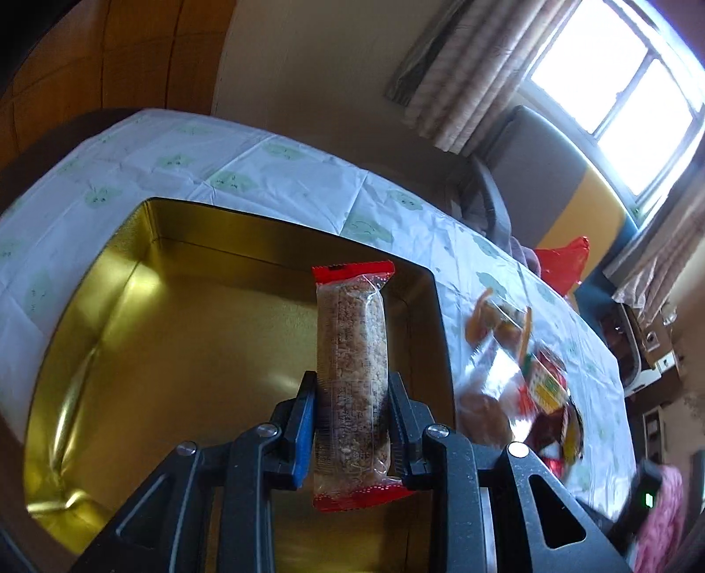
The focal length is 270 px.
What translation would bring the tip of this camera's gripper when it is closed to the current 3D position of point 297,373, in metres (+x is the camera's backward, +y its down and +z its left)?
(-0.072, 0.016, 0.040)

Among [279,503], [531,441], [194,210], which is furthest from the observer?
[531,441]

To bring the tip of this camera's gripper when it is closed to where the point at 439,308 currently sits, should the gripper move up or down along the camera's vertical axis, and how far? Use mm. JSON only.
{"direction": "up", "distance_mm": 34}

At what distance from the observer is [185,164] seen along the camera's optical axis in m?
0.285

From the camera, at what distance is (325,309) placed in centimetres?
12.1

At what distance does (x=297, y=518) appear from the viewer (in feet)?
0.471

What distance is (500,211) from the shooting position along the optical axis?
2.058ft

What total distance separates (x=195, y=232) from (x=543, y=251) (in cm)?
94.8

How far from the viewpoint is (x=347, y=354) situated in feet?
0.354

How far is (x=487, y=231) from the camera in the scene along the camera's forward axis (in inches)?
24.48

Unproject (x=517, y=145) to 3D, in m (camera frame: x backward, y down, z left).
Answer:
(-0.749, -0.622, -0.640)

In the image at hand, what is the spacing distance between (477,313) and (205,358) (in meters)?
0.293

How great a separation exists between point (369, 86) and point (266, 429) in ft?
4.468

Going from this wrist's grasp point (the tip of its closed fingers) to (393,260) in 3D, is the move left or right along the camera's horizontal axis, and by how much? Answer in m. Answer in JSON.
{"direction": "right", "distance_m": 0.038}

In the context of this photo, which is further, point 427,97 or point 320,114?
point 320,114

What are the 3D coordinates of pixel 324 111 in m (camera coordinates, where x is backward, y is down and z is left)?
(-1.080, -0.974, 0.129)

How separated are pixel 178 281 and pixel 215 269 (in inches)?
1.44

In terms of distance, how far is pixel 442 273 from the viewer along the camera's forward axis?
0.337m

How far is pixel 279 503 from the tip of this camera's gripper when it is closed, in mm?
112

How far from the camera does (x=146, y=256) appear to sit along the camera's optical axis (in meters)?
0.201

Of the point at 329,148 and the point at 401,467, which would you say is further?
the point at 329,148

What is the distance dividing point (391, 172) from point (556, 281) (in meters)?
0.945

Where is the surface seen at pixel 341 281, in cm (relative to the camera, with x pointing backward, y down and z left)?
(-13.0, -1.3, 0.4)

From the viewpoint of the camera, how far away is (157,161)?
274 millimetres

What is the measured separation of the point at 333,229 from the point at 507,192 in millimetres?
938

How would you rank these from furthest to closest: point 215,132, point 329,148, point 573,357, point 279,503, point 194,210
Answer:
point 329,148
point 573,357
point 215,132
point 194,210
point 279,503

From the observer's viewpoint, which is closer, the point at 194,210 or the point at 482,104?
the point at 194,210
